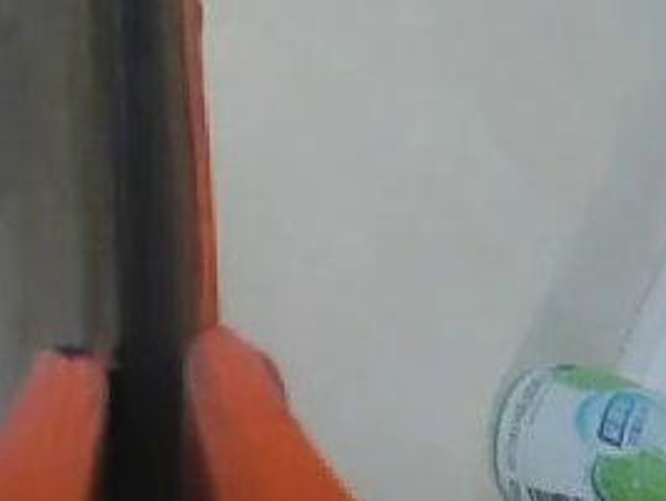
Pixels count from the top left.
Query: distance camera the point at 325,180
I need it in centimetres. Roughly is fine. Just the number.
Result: 49
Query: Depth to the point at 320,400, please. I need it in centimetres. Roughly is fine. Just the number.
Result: 50
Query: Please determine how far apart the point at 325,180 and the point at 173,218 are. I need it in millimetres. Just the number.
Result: 378
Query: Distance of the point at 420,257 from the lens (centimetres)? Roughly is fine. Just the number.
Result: 53
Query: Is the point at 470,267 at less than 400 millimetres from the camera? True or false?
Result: False
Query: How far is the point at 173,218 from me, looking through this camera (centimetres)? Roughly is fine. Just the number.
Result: 11
